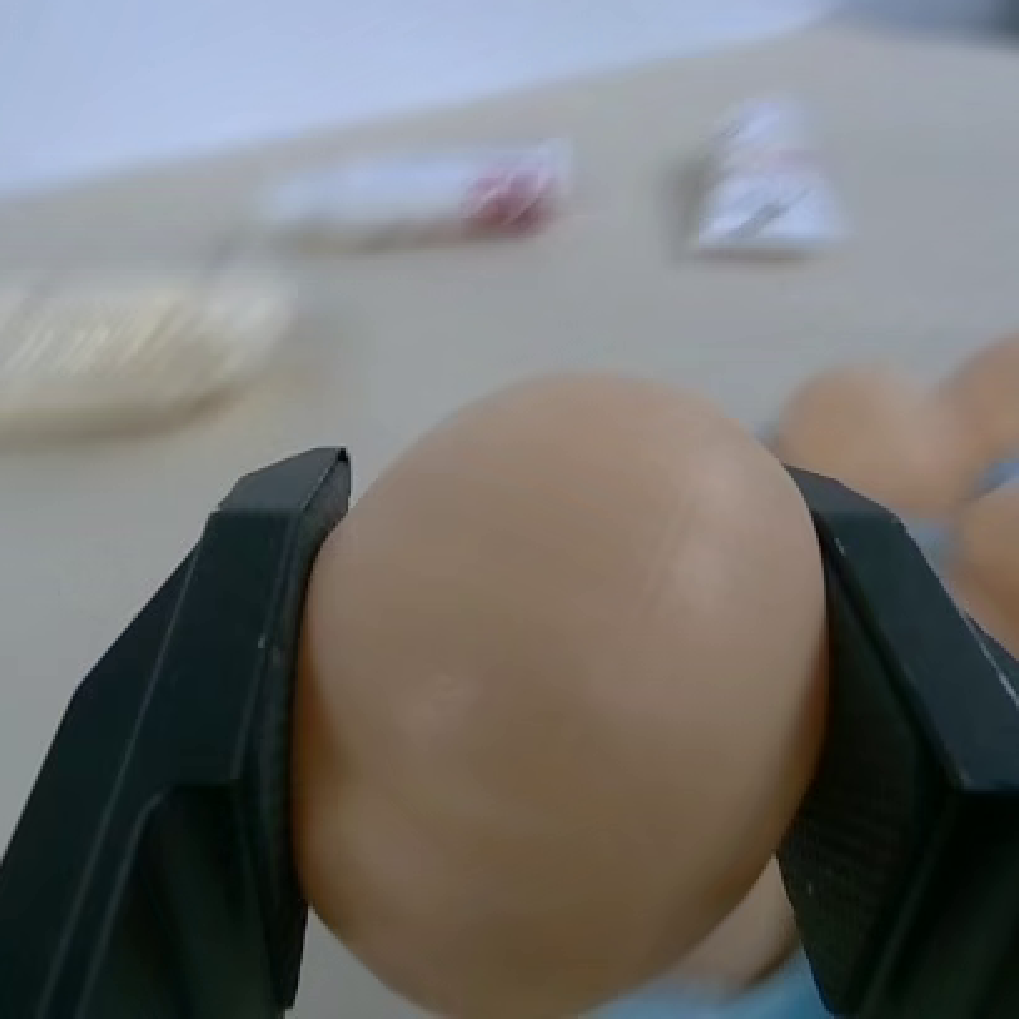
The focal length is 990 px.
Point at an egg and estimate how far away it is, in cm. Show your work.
Position in the image: (562, 657)
Edge pixels: (299, 697), (824, 697)
Size in pixels = 824 − 299 = 525 px
True size ≈ 3.7 cm
Depth = focal length × true size / size in pixels = 990 × 3.7 / 525 = 7.0 cm
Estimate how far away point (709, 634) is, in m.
0.07
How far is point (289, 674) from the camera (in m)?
0.07
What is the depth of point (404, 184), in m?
0.45
